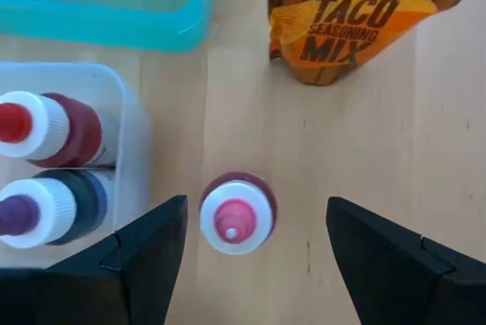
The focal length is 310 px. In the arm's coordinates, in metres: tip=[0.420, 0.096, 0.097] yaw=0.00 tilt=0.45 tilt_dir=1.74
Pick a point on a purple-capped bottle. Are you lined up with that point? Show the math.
Purple-capped bottle: pixel (28, 211)
Going straight down, the gripper lands at: (256, 208)
Gap right in the picture: about -0.086 m
Gap up in the picture: about -0.001 m
Picture right, in the arm's axes = (cos(yaw), sin(yaw)) = (cos(0.00), sin(0.00)) = (1.000, 0.000)
Picture up, in the arm's axes = (-sin(yaw), cos(yaw)) = (0.000, 1.000)
Move = gap right * picture right + gap up * picture up = -0.086 * (1.000, 0.000) + (-0.001) * (0.000, 1.000) = (-0.086, -0.001) m
Target = tip + move = (0.420, 0.096) + (-0.086, -0.001) = (0.334, 0.095) m
Distance to move = sqrt((-0.086)^2 + (-0.001)^2) = 0.086 m
Lined up (within 0.02 m)? 0.086 >= 0.02, so no
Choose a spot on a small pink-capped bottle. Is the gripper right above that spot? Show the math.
Small pink-capped bottle: pixel (237, 213)
Going straight down, the gripper lands at: (256, 208)
Gap right in the picture: about -0.007 m
Gap up in the picture: about -0.002 m
Picture right, in the arm's axes = (cos(yaw), sin(yaw)) = (cos(0.00), sin(0.00)) = (1.000, 0.000)
Picture up, in the arm's axes = (-sin(yaw), cos(yaw)) = (0.000, 1.000)
Move = gap right * picture right + gap up * picture up = -0.007 * (1.000, 0.000) + (-0.002) * (0.000, 1.000) = (-0.007, -0.002) m
Target = tip + move = (0.420, 0.096) + (-0.007, -0.002) = (0.413, 0.094) m
Distance to move = sqrt((-0.007)^2 + (-0.002)^2) = 0.007 m
Lined up (within 0.02 m)? 0.007 < 0.02, so yes
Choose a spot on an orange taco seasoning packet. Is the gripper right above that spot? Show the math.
Orange taco seasoning packet: pixel (350, 23)
Going straight down, the gripper lands at: (256, 208)
Gap right in the picture: about 0.043 m
Gap up in the picture: about 0.080 m
Picture right, in the arm's axes = (cos(yaw), sin(yaw)) = (cos(0.00), sin(0.00)) = (1.000, 0.000)
Picture up, in the arm's axes = (-sin(yaw), cos(yaw)) = (0.000, 1.000)
Move = gap right * picture right + gap up * picture up = 0.043 * (1.000, 0.000) + 0.080 * (0.000, 1.000) = (0.043, 0.080) m
Target = tip + move = (0.420, 0.096) + (0.043, 0.080) = (0.463, 0.176) m
Distance to move = sqrt(0.043^2 + 0.080^2) = 0.091 m
Lined up (within 0.02 m)? 0.091 >= 0.02, so no
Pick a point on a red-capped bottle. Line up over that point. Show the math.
Red-capped bottle: pixel (24, 124)
Going straight down, the gripper lands at: (256, 208)
Gap right in the picture: about -0.089 m
Gap up in the picture: about 0.032 m
Picture right, in the arm's axes = (cos(yaw), sin(yaw)) = (cos(0.00), sin(0.00)) = (1.000, 0.000)
Picture up, in the arm's axes = (-sin(yaw), cos(yaw)) = (0.000, 1.000)
Move = gap right * picture right + gap up * picture up = -0.089 * (1.000, 0.000) + 0.032 * (0.000, 1.000) = (-0.089, 0.032) m
Target = tip + move = (0.420, 0.096) + (-0.089, 0.032) = (0.331, 0.128) m
Distance to move = sqrt((-0.089)^2 + 0.032^2) = 0.095 m
Already lined up (within 0.02 m)? 0.095 >= 0.02, so no
